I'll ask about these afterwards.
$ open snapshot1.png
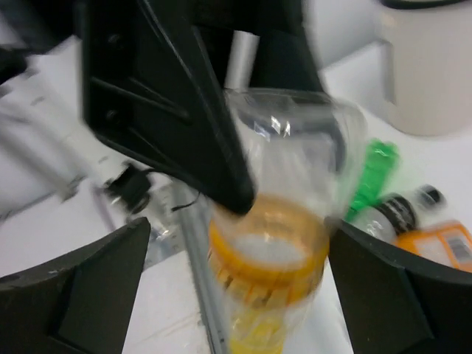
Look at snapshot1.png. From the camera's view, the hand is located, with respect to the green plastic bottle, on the left.
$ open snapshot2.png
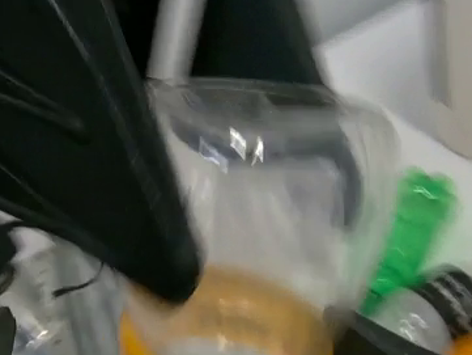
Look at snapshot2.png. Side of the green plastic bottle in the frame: right.
